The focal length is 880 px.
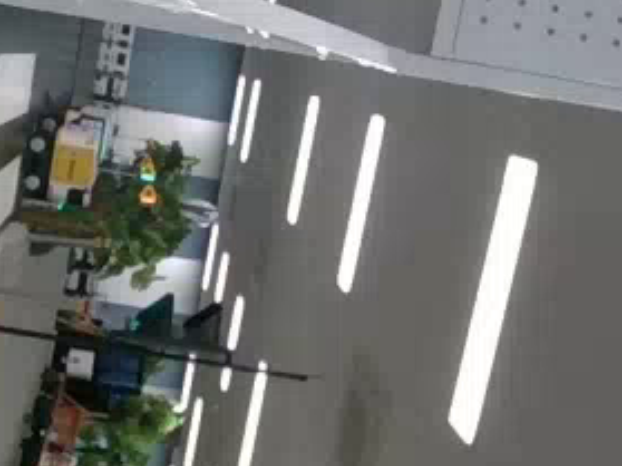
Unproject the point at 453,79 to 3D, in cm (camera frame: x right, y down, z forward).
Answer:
(9.8, -10.8, 63.1)

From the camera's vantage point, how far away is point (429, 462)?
4.490 meters

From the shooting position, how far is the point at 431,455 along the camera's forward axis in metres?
4.466

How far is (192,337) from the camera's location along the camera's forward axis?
630.1 cm

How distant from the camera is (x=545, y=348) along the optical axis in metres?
3.520

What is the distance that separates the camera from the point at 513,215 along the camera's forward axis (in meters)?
3.899

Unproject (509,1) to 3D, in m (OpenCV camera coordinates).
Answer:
(0.136, -0.162, 0.629)

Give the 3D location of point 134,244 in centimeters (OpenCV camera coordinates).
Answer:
(-176.2, 11.2, 867.7)

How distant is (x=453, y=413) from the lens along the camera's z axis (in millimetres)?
4243

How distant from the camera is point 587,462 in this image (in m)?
3.138

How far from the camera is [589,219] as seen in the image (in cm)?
332.3

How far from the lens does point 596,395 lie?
3139 millimetres
